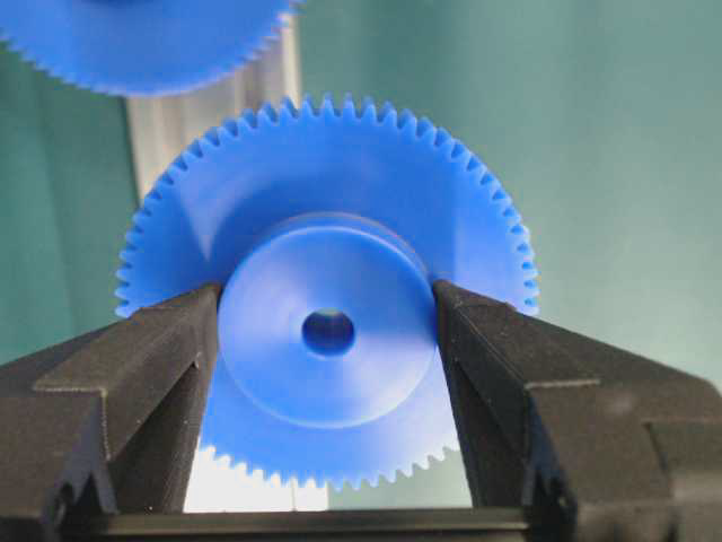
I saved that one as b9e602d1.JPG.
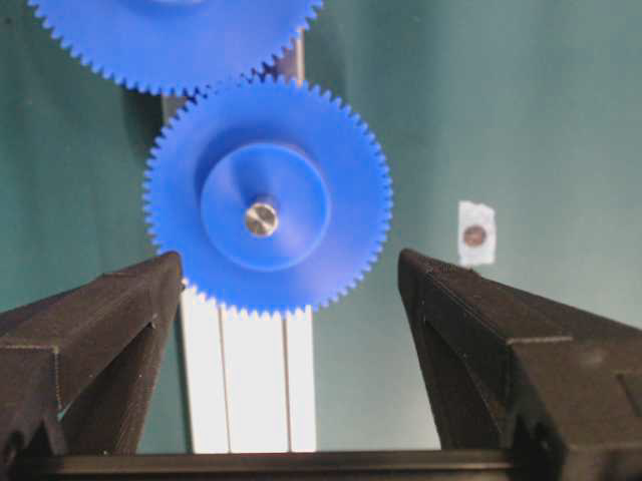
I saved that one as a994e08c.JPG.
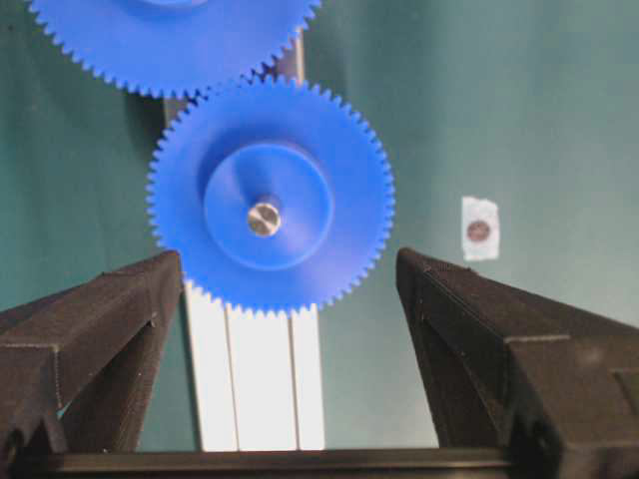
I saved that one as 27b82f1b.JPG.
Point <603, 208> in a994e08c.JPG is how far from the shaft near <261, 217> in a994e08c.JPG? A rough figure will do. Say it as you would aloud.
eighteen centimetres
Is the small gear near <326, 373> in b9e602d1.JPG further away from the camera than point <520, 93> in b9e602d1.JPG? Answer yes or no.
no
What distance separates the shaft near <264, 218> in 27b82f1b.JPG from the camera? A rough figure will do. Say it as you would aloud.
twenty-three centimetres
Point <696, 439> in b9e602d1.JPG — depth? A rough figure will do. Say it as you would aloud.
eight centimetres
